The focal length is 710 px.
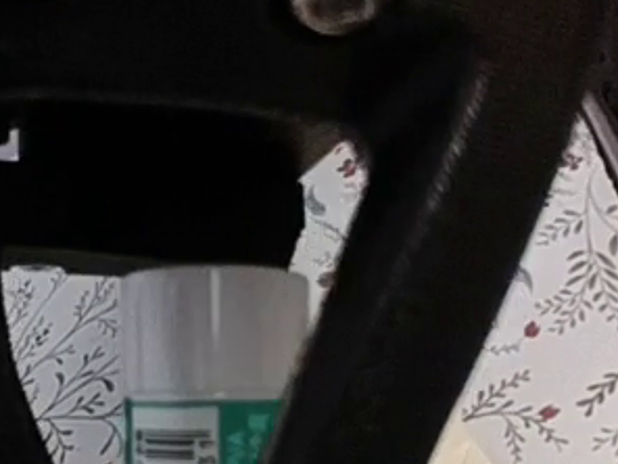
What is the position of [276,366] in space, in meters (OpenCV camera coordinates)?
(-0.003, 0.014, 0.072)

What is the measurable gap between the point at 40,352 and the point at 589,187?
312 mm

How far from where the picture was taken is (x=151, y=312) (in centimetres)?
7.2

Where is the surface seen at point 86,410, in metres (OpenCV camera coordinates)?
(-0.109, 0.087, 0.329)

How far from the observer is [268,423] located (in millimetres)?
71

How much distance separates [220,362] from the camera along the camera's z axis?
0.071m

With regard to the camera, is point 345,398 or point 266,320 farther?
point 266,320

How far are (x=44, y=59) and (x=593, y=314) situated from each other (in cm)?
28.6

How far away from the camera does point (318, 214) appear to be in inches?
15.79

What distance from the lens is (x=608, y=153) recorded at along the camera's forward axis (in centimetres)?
37.1

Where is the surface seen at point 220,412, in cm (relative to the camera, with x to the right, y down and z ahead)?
(-0.9, 1.8, 7.0)

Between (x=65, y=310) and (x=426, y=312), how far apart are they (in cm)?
38.9

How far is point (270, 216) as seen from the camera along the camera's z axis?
11.4 centimetres

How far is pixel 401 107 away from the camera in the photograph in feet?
0.158

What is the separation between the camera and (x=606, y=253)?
1.031ft

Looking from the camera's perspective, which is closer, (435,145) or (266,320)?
(435,145)

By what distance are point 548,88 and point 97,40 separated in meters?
0.030

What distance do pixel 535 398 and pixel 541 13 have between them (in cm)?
24.5

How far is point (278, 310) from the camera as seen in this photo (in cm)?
7.4

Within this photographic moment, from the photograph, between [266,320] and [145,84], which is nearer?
[145,84]

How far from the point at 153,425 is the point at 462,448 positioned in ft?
0.687
